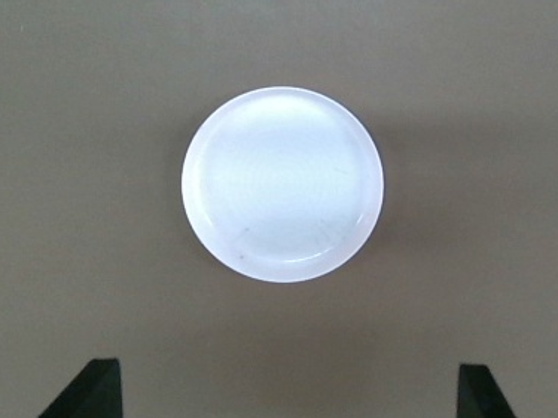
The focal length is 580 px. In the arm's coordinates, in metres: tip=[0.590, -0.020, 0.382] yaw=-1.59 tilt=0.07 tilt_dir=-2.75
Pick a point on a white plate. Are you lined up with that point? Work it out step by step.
White plate: at (280, 180)
Spot straight below the gripper: (306, 159)
Error right in the picture ≈ -0.025 m
Error up in the picture ≈ -0.019 m
Picture right, in the arm's axes = (cos(yaw), sin(yaw)) = (cos(-1.59), sin(-1.59)) = (-0.019, -1.000)
Picture up, in the arm's axes = (-sin(yaw), cos(yaw)) = (1.000, -0.019)
Move = error right × picture right + error up × picture up = -0.025 × (-0.019, -1.000) + (-0.019) × (1.000, -0.019) = (-0.019, 0.025) m
New position = tip + move = (0.590, -0.020) + (-0.019, 0.025) = (0.571, 0.005) m
Distance to move = √((-0.019)² + 0.025²) = 0.031 m
Lined up (within 0.02 m)? 0.031 ≥ 0.02, so no
